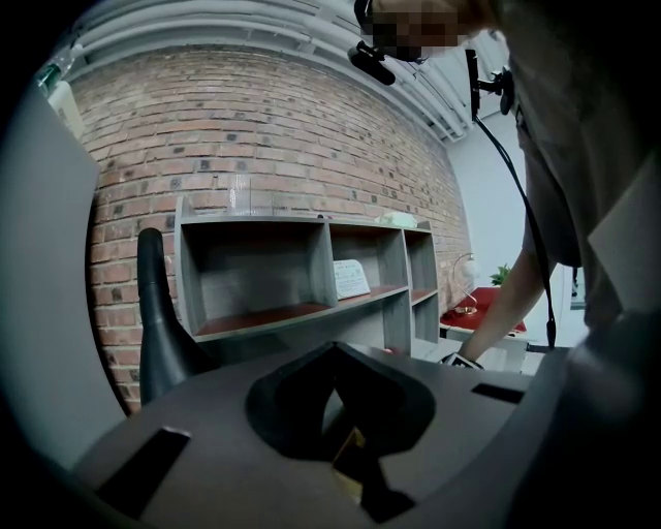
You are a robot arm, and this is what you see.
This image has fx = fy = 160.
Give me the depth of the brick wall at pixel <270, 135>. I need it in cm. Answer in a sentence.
The brick wall at pixel <270, 135> is at a depth of 44.9cm.
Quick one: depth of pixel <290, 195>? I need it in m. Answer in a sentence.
Seen from the camera, pixel <290, 195> lies at a depth of 0.481m.
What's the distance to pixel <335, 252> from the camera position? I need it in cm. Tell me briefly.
The distance from the camera to pixel <335, 252> is 53.4cm.
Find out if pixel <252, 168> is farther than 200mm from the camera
Yes
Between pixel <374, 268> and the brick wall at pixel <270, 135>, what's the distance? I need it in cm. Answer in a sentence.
In the real scene, pixel <374, 268> and the brick wall at pixel <270, 135> are separated by 64.9cm, point to point.
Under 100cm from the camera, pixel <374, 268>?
Yes
